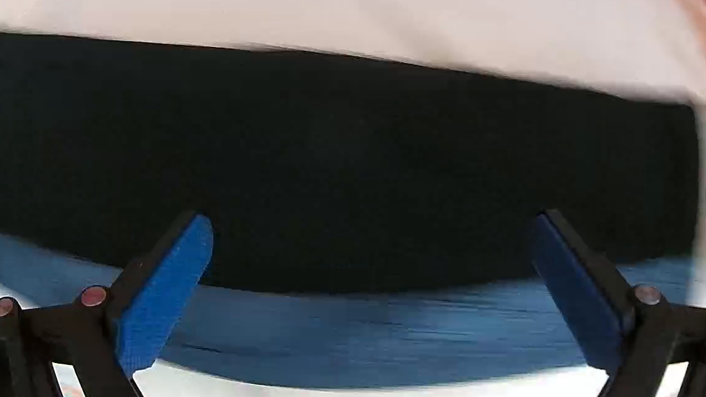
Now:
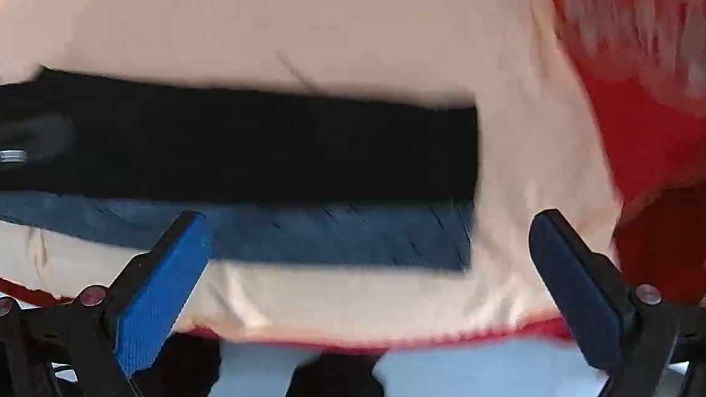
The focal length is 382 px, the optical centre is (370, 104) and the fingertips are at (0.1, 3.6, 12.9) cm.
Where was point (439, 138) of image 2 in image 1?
[640, 146]
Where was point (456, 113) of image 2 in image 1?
[665, 111]
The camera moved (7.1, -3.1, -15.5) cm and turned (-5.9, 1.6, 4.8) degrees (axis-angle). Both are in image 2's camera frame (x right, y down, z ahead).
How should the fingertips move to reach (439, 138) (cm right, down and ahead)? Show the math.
Same point in image 1: (640, 146)
Lens distortion: too large to triangulate
Depth: about 32.0 cm
Right of the camera = (x - centre x) * depth / focal length = (439 - 370) * 32.0 / 382 = 5.8 cm
Down from the camera = (y - centre y) * depth / focal length = (138 - 104) * 32.0 / 382 = 2.8 cm
Offset = (right, down, depth) - fingertips = (5.8, 2.8, 32.0) - (0.1, 3.6, 12.9) = (5.7, -0.8, 19.1) cm
Would the fingertips close on that exact spot? no
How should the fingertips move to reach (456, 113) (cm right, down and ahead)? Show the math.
Same point in image 1: (665, 111)
Lens distortion: too large to triangulate
Depth: about 32.6 cm
Right of the camera = (x - centre x) * depth / focal length = (456 - 370) * 32.6 / 382 = 7.3 cm
Down from the camera = (y - centre y) * depth / focal length = (113 - 104) * 32.6 / 382 = 0.8 cm
Offset = (right, down, depth) - fingertips = (7.3, 0.8, 32.6) - (0.1, 3.6, 12.9) = (7.2, -2.8, 19.7) cm
Would the fingertips close on that exact spot? no
